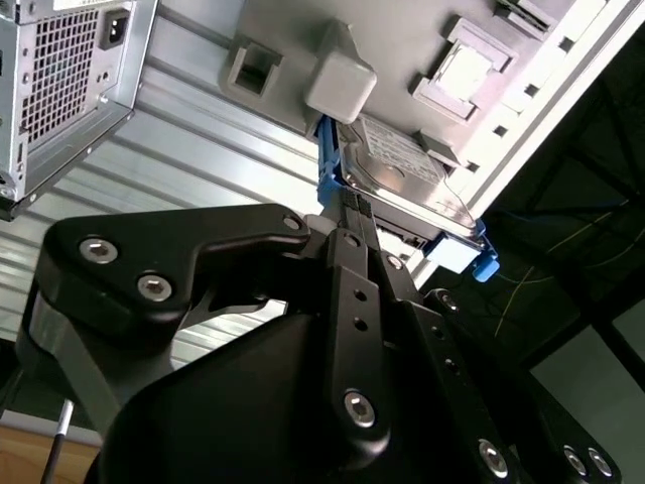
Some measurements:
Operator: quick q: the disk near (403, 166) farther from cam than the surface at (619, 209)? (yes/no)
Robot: no
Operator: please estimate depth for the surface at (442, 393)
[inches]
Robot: 3.0
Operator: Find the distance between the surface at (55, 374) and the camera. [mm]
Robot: 80
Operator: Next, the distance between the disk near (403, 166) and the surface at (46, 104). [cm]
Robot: 21.5
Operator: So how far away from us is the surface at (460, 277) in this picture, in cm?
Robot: 152.6
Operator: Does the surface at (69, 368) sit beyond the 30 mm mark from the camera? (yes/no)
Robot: yes
